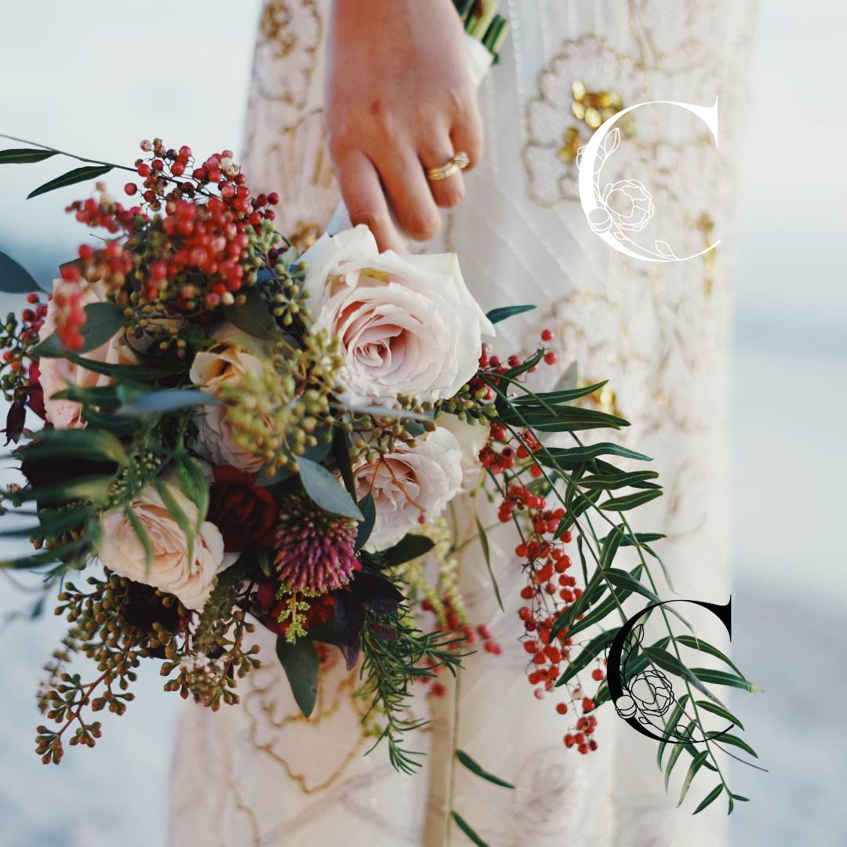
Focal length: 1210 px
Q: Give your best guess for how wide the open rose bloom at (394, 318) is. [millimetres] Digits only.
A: 92
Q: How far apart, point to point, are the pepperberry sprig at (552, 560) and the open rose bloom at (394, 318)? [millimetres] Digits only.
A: 159
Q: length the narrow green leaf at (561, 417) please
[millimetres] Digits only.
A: 63
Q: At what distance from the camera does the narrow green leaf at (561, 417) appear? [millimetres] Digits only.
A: 594
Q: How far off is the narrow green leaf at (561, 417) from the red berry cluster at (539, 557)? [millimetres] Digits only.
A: 71
